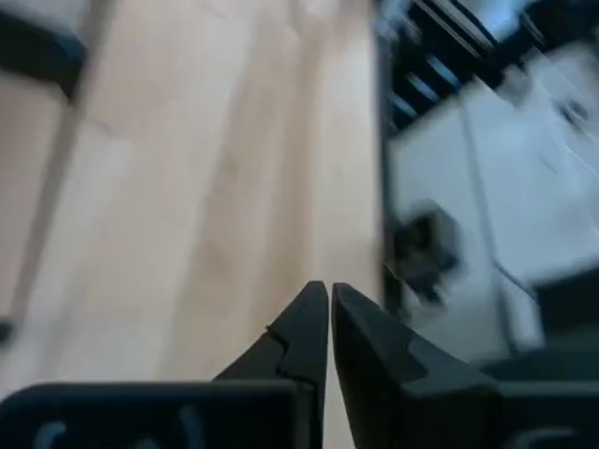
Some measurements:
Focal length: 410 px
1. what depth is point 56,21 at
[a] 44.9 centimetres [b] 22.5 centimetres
[b]
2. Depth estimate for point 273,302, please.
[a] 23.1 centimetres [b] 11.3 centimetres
[a]
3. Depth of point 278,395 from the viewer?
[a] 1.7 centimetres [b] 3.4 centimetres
[b]
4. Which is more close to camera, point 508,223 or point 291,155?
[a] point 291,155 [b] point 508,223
[a]
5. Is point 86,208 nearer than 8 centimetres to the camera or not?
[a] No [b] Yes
[a]
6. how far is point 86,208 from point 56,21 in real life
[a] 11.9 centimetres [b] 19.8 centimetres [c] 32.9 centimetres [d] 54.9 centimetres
[a]
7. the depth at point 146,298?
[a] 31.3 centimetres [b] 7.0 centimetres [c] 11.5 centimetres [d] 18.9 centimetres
[d]
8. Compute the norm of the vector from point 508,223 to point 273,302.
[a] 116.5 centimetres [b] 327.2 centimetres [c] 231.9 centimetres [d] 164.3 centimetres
[c]
